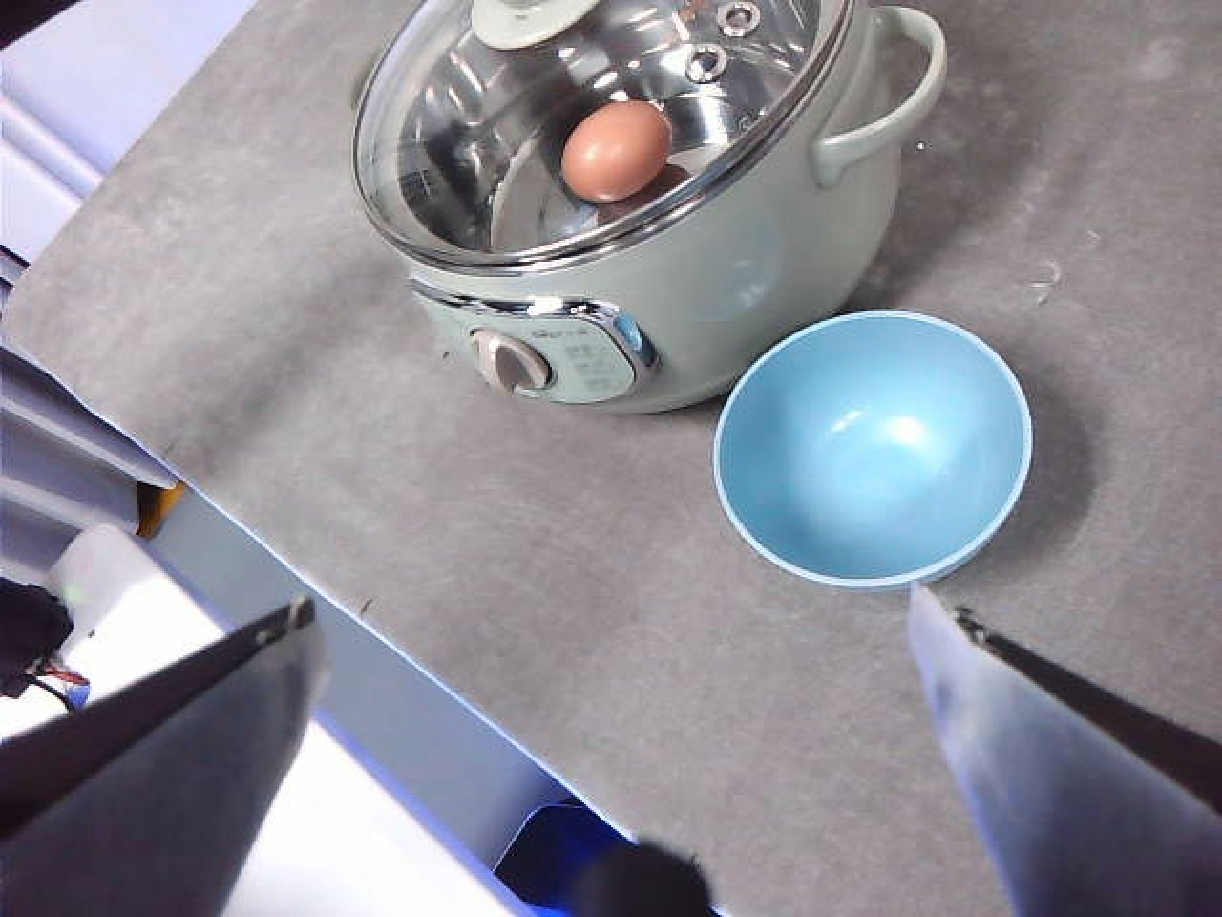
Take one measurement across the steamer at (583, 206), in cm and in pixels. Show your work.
Physical size ≈ 23.9 cm
Opposite edges: (363, 206), (892, 206)
Size in the image = 892 − 363 = 529 px
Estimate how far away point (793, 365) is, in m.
0.373
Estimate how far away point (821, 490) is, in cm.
37.9
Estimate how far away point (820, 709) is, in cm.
34.9
